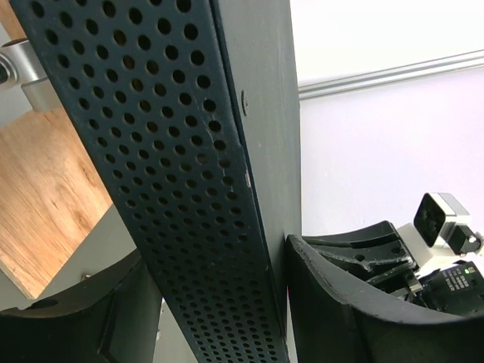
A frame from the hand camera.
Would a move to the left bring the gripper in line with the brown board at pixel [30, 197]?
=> Yes
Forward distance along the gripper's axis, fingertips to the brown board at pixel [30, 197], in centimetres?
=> Approx. 15.5 cm.
